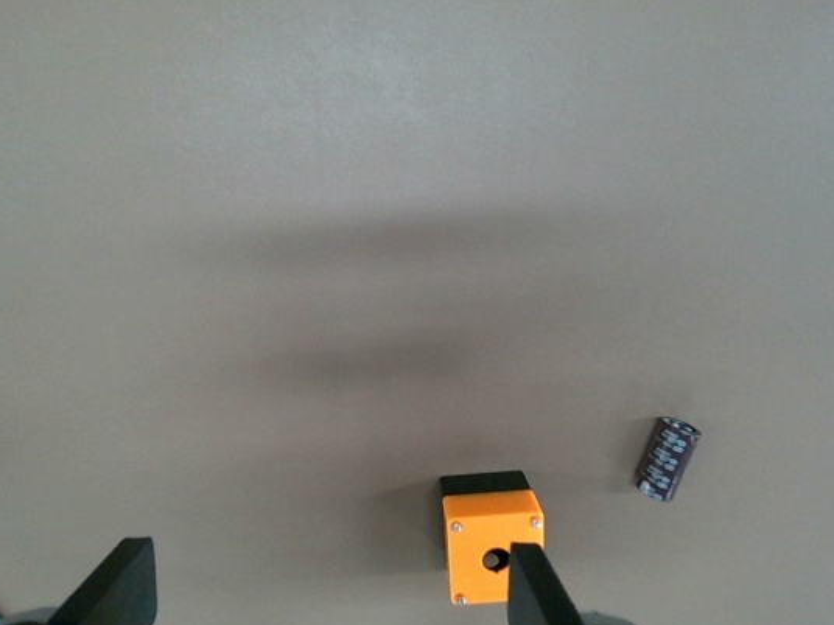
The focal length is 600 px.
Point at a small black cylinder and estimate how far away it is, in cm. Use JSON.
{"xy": [672, 443], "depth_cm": 46.9}
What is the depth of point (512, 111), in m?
0.418
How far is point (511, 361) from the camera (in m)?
0.473
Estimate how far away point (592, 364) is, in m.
0.474
